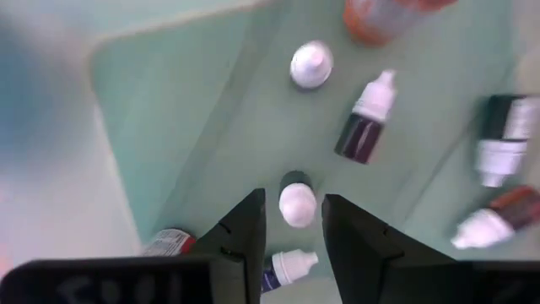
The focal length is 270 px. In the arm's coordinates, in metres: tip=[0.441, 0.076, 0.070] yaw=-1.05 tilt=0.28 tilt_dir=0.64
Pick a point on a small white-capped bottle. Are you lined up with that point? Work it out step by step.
Small white-capped bottle: at (297, 201)
Spot straight below the gripper: (295, 194)
Gap right in the picture ≈ 0.001 m
Gap up in the picture ≈ -0.003 m
Picture right, in the arm's axes = (cos(yaw), sin(yaw)) = (cos(-1.05), sin(-1.05)) = (0.498, -0.867)
Picture up, in the arm's axes = (-sin(yaw), cos(yaw)) = (0.867, 0.498)
Move = gap right × picture right + gap up × picture up = 0.001 × (0.498, -0.867) + (-0.003) × (0.867, 0.498) = (-0.002, -0.002) m
Goal = tip + move = (0.441, 0.076) + (-0.002, -0.002) = (0.439, 0.074) m
Length of the move = √((-0.002)² + (-0.002)²) = 0.003 m
Lined up (within 0.02 m)? 0.003 < 0.02, so yes
